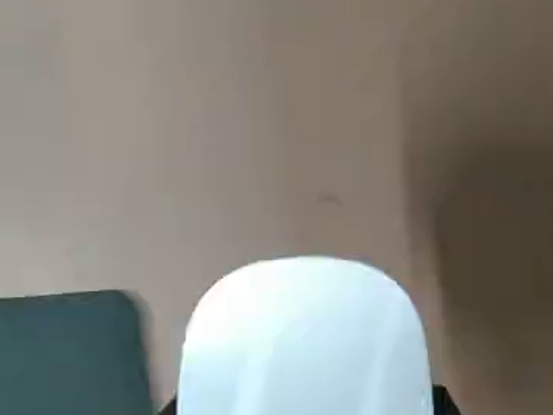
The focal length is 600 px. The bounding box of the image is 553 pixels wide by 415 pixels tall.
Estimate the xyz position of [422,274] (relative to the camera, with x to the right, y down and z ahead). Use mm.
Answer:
(56, 26, 225)

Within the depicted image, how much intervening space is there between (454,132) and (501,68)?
0.094ft

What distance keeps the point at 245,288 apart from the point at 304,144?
97 mm

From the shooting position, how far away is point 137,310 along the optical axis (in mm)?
247

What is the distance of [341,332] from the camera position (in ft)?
0.45

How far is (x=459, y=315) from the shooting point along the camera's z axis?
0.22 m

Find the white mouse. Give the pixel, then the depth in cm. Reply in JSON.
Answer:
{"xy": [304, 394], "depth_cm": 13.5}

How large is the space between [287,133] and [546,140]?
9.6 cm

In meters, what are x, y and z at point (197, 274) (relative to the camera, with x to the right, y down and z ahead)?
(-0.030, 0.026, 0.241)

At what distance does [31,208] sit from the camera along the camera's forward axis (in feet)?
0.82

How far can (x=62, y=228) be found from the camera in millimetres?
248

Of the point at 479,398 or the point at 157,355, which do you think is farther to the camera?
the point at 157,355

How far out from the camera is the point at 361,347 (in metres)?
0.14

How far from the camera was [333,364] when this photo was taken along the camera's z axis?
135 millimetres

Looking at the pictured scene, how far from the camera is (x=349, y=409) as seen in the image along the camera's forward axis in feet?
0.44

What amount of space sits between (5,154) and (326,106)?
0.13 m

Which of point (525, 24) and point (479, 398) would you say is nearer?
point (525, 24)

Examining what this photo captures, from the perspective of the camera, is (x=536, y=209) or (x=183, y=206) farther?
(x=183, y=206)
